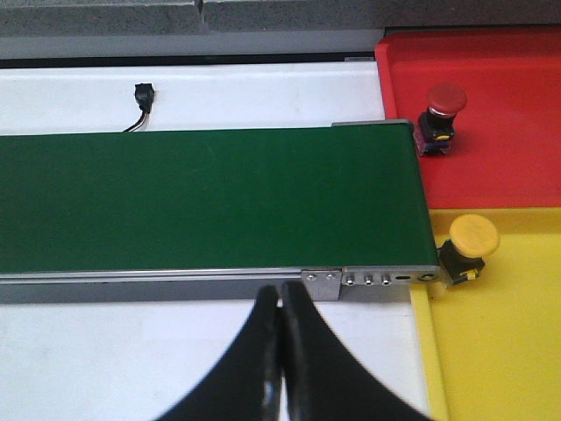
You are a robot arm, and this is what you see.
Compute the depth of the yellow button located at 472,236 in camera coordinates.
(A) 34 cm
(B) 19 cm

A

Estimate depth: the red button located at 444,98.
(A) 42 cm
(B) 27 cm

A

How far away from the viewer does the red tray located at 500,149 sit?
(A) 113 cm
(B) 48 cm
(C) 74 cm
(D) 31 cm

B

how far apart the yellow tray located at 508,351 and the red button located at 444,98
(A) 33 cm
(B) 23 cm

B

What's the distance to the yellow tray located at 508,351 from the camera position?
(A) 36 cm
(B) 24 cm
(C) 56 cm
(D) 15 cm

A

Which has the larger distance to the camera, the spot at pixel 273,315 or the spot at pixel 509,212?
(A) the spot at pixel 273,315
(B) the spot at pixel 509,212

B

